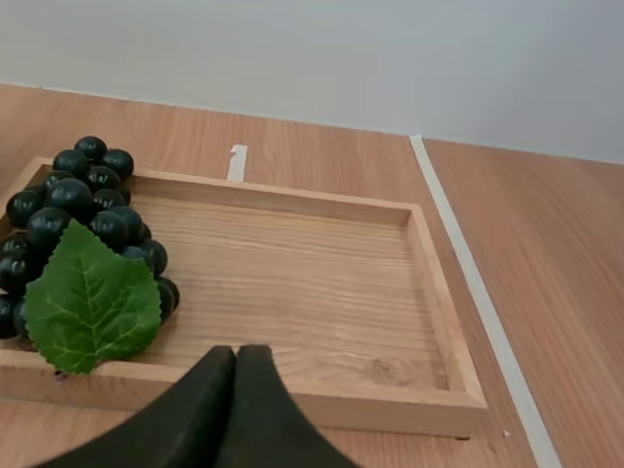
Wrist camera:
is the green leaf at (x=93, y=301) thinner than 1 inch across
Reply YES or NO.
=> NO.
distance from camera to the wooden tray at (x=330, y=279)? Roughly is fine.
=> Around 12 inches.
